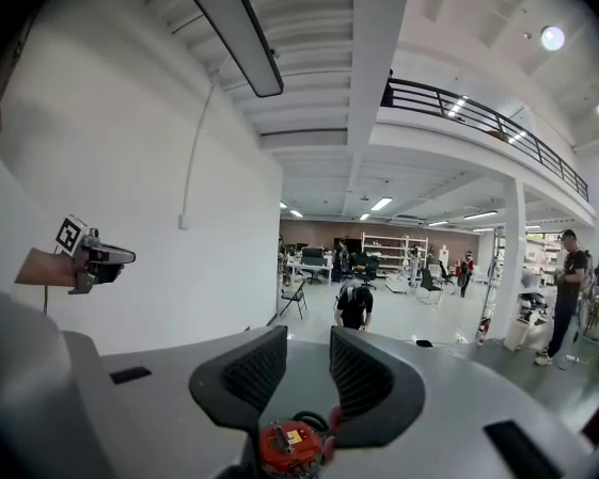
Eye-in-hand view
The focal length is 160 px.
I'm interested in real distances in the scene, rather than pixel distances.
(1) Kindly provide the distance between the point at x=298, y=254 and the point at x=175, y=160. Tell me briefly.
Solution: That's roughly 4.43 m.
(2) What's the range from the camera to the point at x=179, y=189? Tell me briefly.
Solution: Estimated at 0.97 m.
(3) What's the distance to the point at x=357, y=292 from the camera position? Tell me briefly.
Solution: Looks like 2.12 m.
